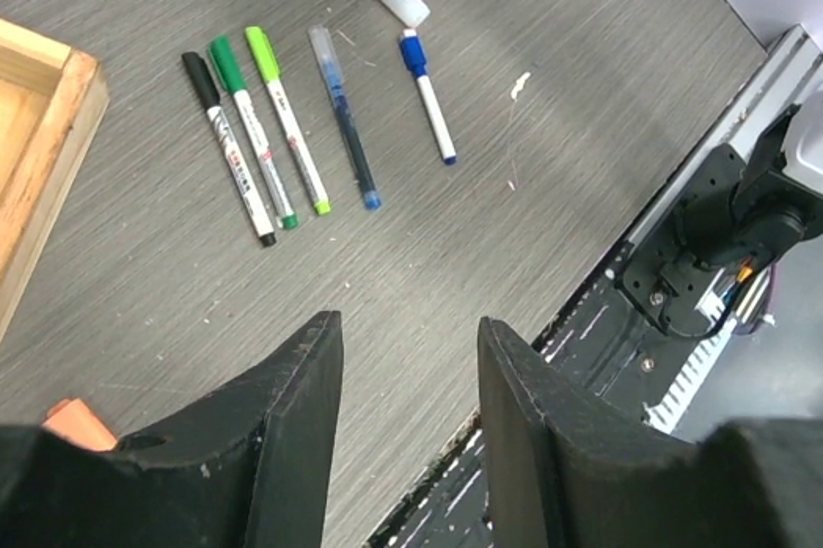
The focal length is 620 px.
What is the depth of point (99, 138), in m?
0.388
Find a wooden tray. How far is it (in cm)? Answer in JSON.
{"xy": [10, 102], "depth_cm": 36.7}
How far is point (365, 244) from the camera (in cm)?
43.7
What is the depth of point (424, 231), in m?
0.456
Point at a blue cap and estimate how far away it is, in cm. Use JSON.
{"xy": [410, 47], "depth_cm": 47.3}
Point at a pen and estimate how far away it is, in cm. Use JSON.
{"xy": [193, 63], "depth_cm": 41.0}
